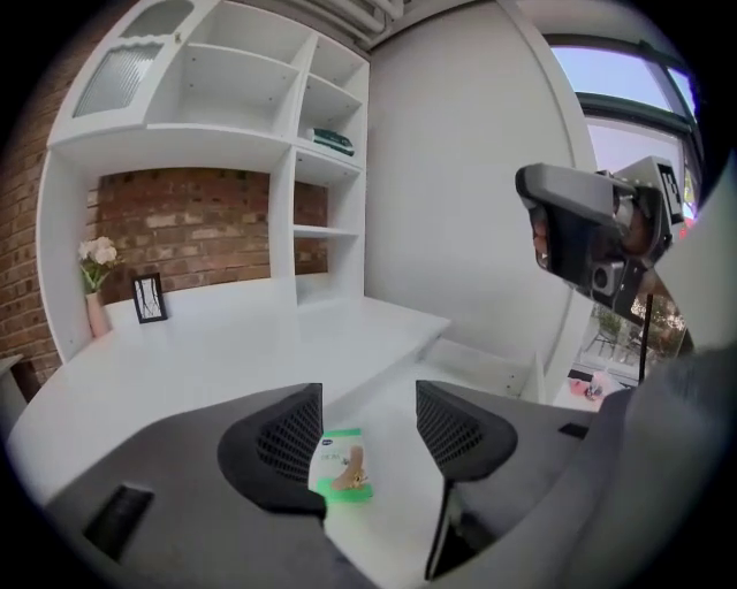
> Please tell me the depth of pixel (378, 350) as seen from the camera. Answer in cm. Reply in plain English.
From the viewpoint of this photo, pixel (378, 350) is 33.9 cm away.
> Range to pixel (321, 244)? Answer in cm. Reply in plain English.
The camera is separated from pixel (321, 244) by 89.2 cm.
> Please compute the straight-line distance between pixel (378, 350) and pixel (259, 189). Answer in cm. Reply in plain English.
Going straight from pixel (378, 350) to pixel (259, 189) covers 79.7 cm.
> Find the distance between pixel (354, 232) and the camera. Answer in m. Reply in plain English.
Looking through the camera, pixel (354, 232) is about 0.636 m away.
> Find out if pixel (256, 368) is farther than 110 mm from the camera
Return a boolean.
true
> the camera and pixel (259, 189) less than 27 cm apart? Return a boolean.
false
